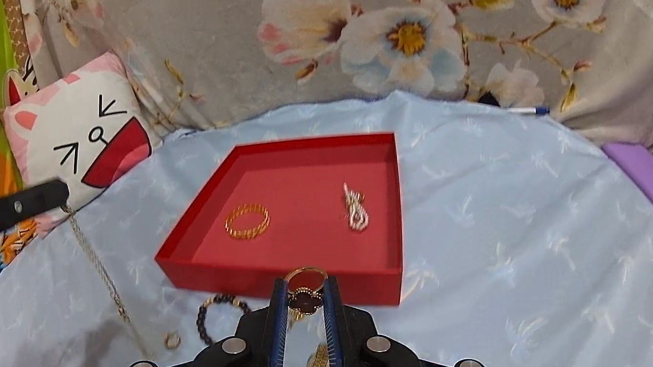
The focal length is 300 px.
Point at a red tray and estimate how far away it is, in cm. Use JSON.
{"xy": [298, 177], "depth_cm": 43.3}
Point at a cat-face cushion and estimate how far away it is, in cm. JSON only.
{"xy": [81, 131], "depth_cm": 49.3}
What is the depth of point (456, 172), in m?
0.363
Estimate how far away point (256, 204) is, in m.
0.390
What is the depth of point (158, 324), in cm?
27.3
